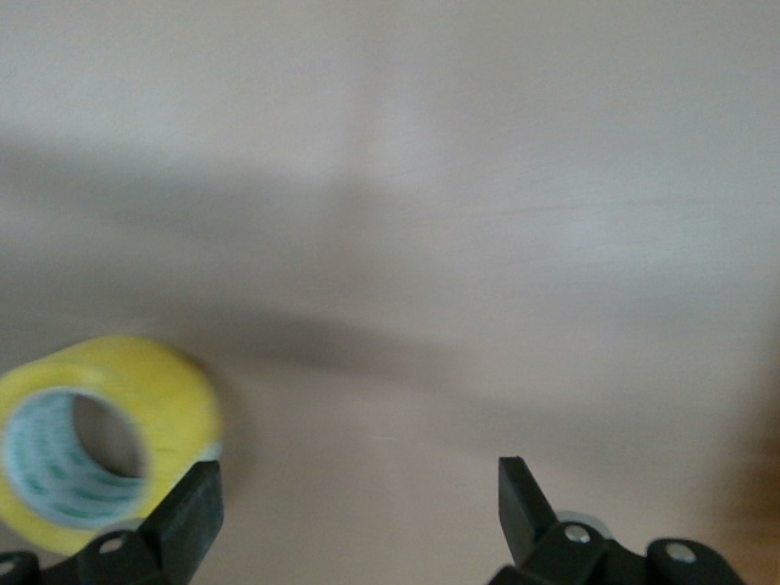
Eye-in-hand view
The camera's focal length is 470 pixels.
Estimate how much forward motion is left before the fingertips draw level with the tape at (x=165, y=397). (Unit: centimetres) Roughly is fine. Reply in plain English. The gripper's remaining advance to be level with the tape at (x=165, y=397) is 8 cm.
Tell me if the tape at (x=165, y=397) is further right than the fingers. no
